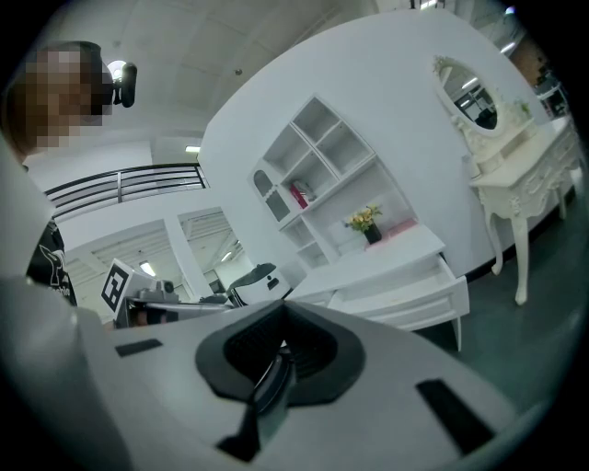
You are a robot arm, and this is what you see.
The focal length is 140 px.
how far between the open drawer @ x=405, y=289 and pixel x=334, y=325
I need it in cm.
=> around 70 centimetres
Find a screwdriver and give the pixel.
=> I don't see a screwdriver.
